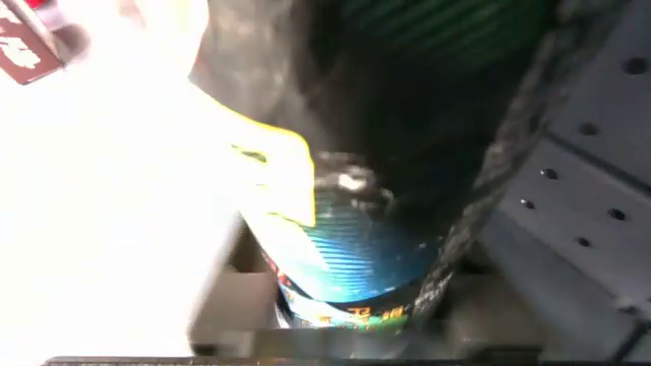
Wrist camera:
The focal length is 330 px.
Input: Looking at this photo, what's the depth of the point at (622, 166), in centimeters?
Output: 11.6
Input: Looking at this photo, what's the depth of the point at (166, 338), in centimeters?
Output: 17.6
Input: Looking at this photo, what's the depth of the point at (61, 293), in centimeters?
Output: 19.7
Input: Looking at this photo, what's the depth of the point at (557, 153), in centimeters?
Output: 13.3
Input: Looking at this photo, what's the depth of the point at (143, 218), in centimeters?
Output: 22.2
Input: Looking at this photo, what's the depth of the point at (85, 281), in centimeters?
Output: 20.1
